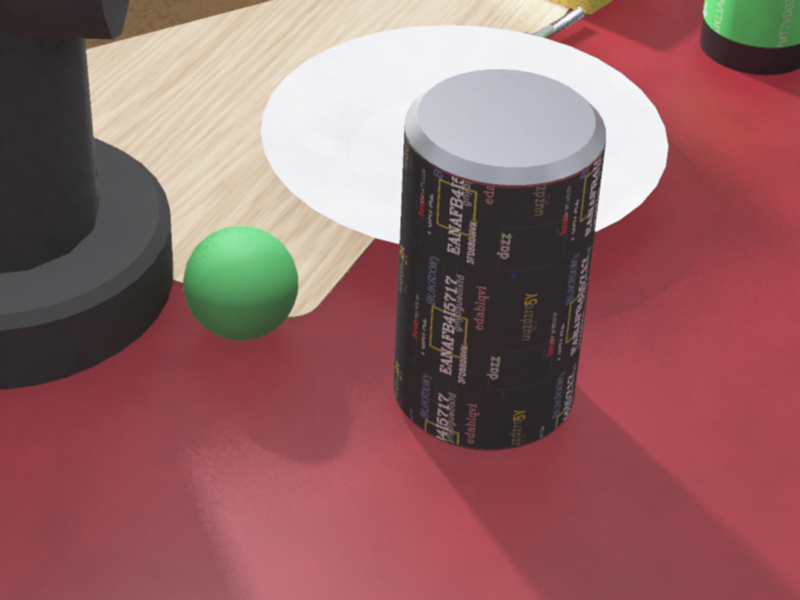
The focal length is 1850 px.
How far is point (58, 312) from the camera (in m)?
0.65
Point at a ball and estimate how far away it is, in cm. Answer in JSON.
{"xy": [240, 283], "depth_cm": 66.5}
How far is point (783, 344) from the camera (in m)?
0.70
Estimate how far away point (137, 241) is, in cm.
68.2
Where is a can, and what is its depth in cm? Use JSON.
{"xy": [495, 255], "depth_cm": 59.4}
